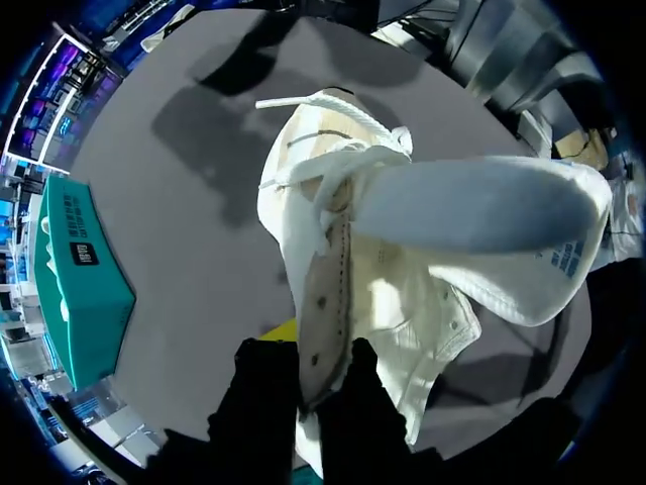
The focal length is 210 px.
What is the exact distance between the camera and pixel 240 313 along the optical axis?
23.0cm

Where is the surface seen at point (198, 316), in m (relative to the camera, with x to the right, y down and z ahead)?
(-0.153, 0.097, 0.235)

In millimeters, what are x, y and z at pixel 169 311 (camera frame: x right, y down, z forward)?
(-210, 99, 240)

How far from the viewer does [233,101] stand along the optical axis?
0.249 metres

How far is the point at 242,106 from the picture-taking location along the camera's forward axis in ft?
0.809

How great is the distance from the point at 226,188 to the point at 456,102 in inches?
13.91

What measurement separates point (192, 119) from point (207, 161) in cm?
9.8

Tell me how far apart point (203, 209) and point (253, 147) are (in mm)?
101

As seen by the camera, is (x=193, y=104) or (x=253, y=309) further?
(x=193, y=104)

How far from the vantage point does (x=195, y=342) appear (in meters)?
0.234

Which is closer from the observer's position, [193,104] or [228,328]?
[228,328]

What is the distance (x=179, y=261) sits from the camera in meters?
0.241

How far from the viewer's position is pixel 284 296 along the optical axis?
227 mm

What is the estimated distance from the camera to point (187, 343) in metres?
0.235

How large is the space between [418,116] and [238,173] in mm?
244

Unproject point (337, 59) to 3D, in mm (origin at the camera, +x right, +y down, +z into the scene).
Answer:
(33, -282, 239)

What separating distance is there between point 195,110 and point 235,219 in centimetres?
21.2

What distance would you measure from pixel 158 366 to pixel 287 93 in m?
0.470

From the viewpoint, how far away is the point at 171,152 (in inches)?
9.99

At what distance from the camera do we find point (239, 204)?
0.778ft
